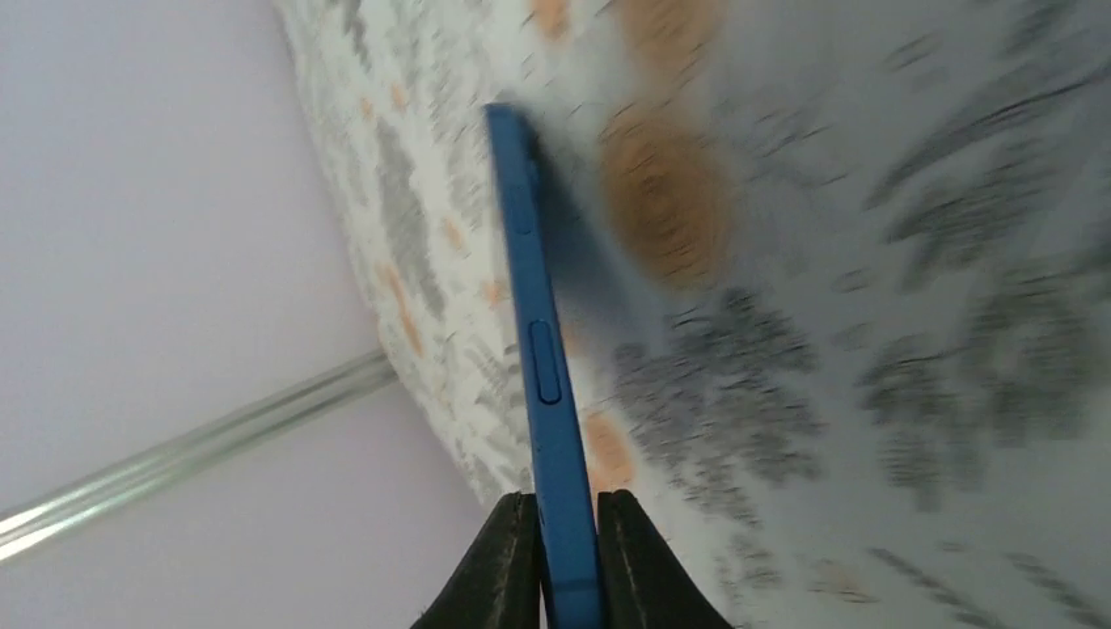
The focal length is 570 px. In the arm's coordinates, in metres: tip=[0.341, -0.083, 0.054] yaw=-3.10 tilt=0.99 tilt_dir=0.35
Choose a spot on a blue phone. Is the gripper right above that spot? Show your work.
Blue phone: pixel (573, 579)
Where the gripper would land: (775, 385)
Offset right in the image ≈ 0.015 m (measured in the arm's xy plane; from this camera angle, the point appears left of the landing spot)
Offset up in the image ≈ 0.014 m (measured in the arm's xy plane; from this camera angle, the point appears below the landing spot)
Image right, in the arm's axes = (cos(yaw), sin(yaw)) = (cos(-3.10), sin(-3.10)) = (-0.999, -0.042)
Image up, in the arm's axes = (-sin(yaw), cos(yaw)) = (0.042, -0.999)
Move = offset right × image right + offset up × image up = 0.015 × (-0.999, -0.042) + 0.014 × (0.042, -0.999) = (-0.014, -0.015) m
Goal = tip + move = (0.341, -0.083) + (-0.014, -0.015) = (0.327, -0.098) m
Distance to move = √((-0.014)² + (-0.015)²) = 0.021 m
Lined up (within 0.02 m)? 0.021 ≥ 0.02, so no
